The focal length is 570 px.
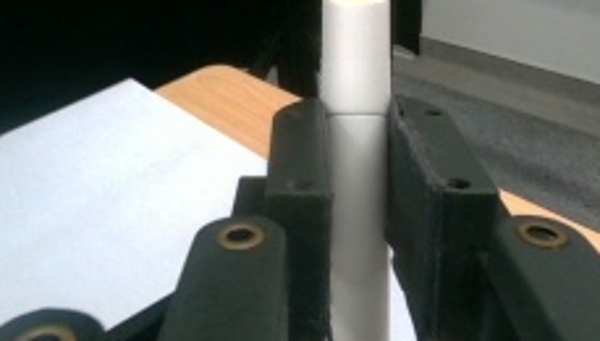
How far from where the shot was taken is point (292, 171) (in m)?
0.08

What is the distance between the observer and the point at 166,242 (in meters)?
0.35

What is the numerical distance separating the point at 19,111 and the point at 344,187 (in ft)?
3.11

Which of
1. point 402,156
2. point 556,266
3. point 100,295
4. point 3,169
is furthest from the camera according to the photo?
point 3,169

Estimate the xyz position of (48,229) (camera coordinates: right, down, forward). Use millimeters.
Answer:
(-160, 37, 367)

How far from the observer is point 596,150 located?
4.635ft

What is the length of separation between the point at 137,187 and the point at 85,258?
6.6 cm

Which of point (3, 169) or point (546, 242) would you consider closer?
point (546, 242)

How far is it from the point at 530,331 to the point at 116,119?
0.45 metres

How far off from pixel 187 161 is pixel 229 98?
0.12m

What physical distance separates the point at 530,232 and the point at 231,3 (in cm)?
122.8

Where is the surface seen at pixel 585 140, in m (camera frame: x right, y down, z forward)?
(0.732, -0.078, 1.447)

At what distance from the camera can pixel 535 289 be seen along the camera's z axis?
62mm

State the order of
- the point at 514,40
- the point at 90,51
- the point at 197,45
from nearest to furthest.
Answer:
the point at 90,51, the point at 197,45, the point at 514,40

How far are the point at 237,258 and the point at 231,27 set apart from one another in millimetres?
1244

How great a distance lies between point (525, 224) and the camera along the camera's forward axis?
0.07 meters

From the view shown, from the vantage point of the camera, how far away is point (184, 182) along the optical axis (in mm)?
396

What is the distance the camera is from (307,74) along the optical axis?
4.862 feet

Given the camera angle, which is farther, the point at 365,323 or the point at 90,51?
the point at 90,51

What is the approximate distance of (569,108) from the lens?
1.56 meters

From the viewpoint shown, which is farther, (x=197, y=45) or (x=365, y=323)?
(x=197, y=45)

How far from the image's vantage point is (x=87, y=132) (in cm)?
45.3

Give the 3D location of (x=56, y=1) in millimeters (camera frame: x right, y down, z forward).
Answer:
(-394, -273, 898)
